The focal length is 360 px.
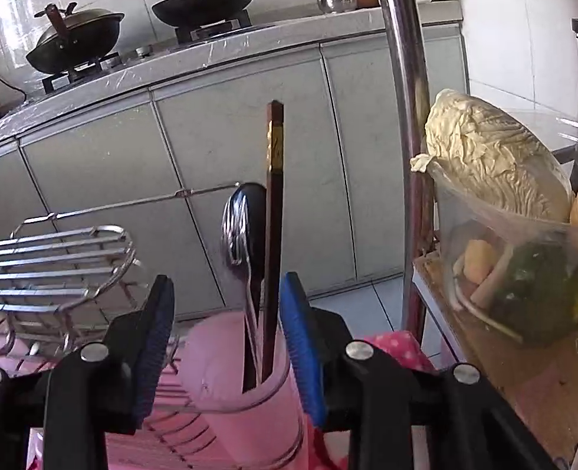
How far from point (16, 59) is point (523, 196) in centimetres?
162.1

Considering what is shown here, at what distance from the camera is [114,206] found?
2.704ft

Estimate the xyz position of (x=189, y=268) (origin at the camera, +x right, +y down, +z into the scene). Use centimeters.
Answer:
(-27.2, 9.6, 97.2)

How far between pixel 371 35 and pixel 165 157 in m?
0.553

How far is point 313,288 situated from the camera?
1066 mm

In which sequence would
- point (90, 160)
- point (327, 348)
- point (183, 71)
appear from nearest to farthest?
point (327, 348), point (183, 71), point (90, 160)

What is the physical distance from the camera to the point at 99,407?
63 mm

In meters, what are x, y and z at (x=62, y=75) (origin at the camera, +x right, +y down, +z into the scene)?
(-0.691, -0.486, 0.883)

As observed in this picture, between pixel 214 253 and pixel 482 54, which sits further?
pixel 214 253

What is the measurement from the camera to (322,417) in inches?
2.85

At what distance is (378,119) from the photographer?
2.677 ft

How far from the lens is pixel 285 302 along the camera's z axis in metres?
0.116

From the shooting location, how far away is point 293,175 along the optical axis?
0.865 meters

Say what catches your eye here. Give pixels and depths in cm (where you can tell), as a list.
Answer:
- gold band (275, 147)
- metal spoon (239, 228): 18.2 cm
- wire basket (36, 270)
- metal shelf post (399, 86): 34.2 cm

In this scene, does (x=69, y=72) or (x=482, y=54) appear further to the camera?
(x=69, y=72)

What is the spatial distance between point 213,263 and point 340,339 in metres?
0.906

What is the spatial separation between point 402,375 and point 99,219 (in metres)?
0.936

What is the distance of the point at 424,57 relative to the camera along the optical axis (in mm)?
314
